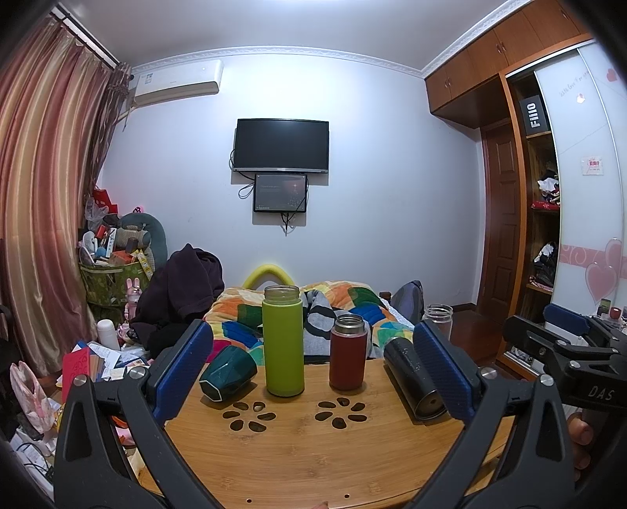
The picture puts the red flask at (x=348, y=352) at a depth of 35.4 cm.
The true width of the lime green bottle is 6.1 cm.
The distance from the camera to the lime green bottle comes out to 33.7 cm.
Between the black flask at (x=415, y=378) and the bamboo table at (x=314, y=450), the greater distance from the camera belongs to the black flask.
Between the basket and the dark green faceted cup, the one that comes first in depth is the dark green faceted cup.
